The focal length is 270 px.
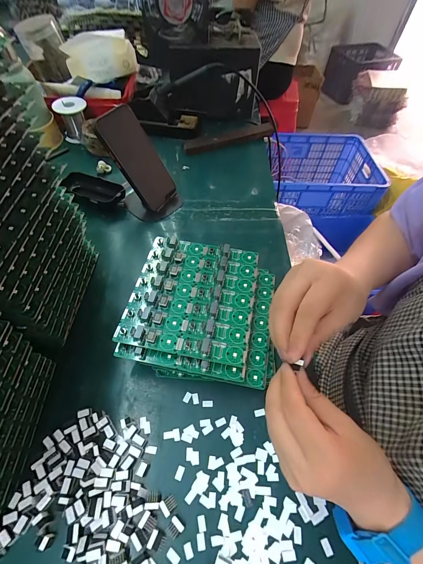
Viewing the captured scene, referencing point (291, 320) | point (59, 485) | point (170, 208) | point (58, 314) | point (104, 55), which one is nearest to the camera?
point (291, 320)

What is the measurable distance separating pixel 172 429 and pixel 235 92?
0.65 meters

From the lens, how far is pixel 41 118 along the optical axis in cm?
50.6

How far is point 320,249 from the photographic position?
0.99 meters

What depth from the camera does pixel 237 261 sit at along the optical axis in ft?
1.12

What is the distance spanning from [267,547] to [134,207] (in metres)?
0.46

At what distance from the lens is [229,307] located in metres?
0.30

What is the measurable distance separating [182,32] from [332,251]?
2.630 ft

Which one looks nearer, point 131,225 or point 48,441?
point 48,441

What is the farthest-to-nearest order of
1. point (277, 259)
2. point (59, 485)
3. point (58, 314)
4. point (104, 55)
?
point (104, 55)
point (277, 259)
point (58, 314)
point (59, 485)

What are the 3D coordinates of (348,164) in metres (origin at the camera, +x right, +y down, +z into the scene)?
(0.728, -0.629, 1.443)

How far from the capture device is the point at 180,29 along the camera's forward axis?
48.9 centimetres

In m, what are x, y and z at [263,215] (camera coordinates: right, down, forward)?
(0.090, -0.115, 0.469)

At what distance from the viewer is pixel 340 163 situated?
1462 mm

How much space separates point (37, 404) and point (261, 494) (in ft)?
0.79

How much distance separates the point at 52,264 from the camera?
0.963ft

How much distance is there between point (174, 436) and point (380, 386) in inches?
8.57

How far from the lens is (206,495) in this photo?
0.25 metres

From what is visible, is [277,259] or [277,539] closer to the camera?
[277,539]

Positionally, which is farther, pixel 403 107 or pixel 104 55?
pixel 403 107

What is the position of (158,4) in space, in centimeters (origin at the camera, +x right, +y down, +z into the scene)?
(-8.5, -44.8, 43.7)

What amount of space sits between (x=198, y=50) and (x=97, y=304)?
51.7 cm

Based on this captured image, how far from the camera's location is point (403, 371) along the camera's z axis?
26.2cm
